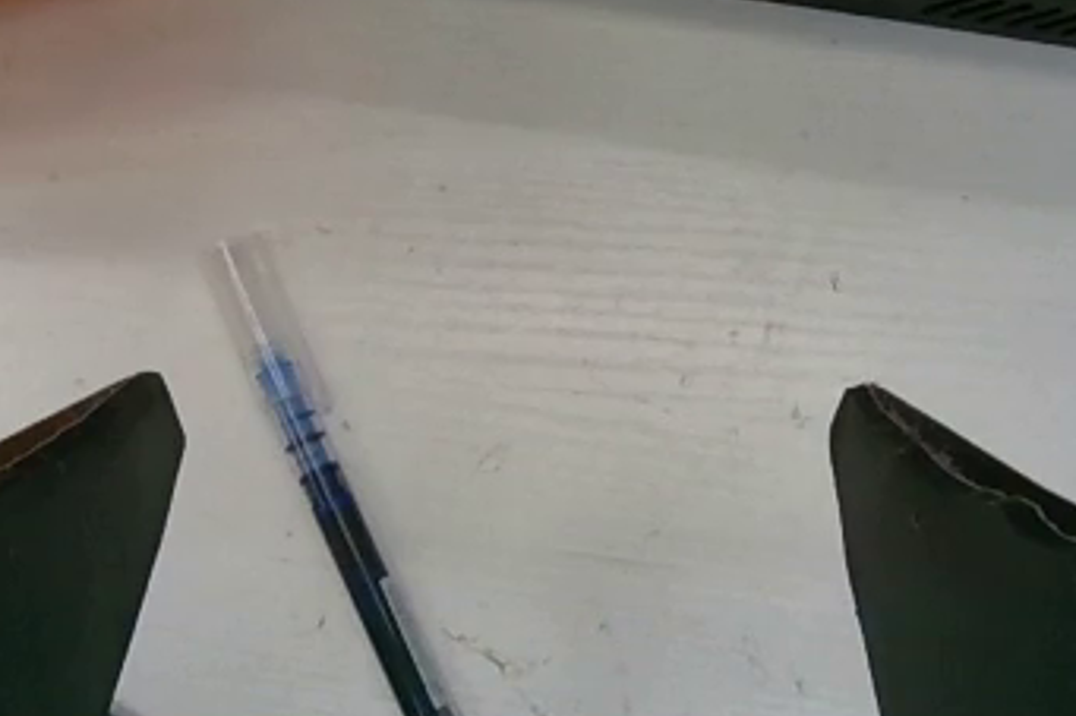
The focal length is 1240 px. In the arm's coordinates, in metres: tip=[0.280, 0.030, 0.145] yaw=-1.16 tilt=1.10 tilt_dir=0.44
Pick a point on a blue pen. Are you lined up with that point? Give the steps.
Blue pen: pixel (247, 288)
Going straight down, the gripper lands at: (554, 473)
Gap right in the image ≈ -0.072 m
Gap up in the image ≈ 0.041 m
Image right, in the arm's axes = (cos(yaw), sin(yaw)) = (cos(-1.16), sin(-1.16)) = (0.399, -0.917)
Image up, in the arm's axes = (-sin(yaw), cos(yaw)) = (0.917, 0.399)
Move = gap right × image right + gap up × image up = -0.072 × (0.399, -0.917) + 0.041 × (0.917, 0.399) = (0.009, 0.082) m
New position = tip + move = (0.280, 0.030) + (0.009, 0.082) = (0.289, 0.112) m
Distance to move = √(0.009² + 0.082²) = 0.082 m
Lined up (within 0.02 m)? 0.082 ≥ 0.02, so no
